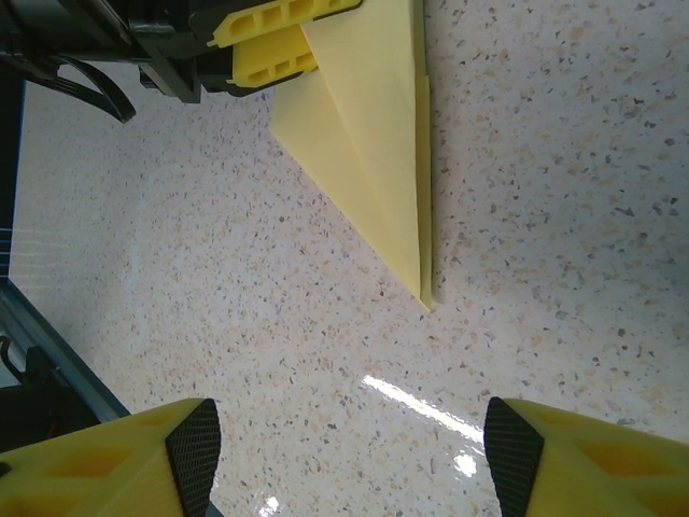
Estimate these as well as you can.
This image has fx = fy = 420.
Prompt: Estimate depth: the spot at pixel [364, 402].
A. 8 inches
B. 5 inches
C. 3 inches
D. 2 inches
Response: A. 8 inches

Prompt: Say which is nearer to the lens: the spot at pixel [230, 271] or the spot at pixel [179, 91].
A. the spot at pixel [179, 91]
B. the spot at pixel [230, 271]
Response: A. the spot at pixel [179, 91]

Prompt: how far away is the spot at pixel [586, 23] from the camera in this shot
A. 20 inches
B. 5 inches
C. 38 inches
D. 10 inches
Response: B. 5 inches

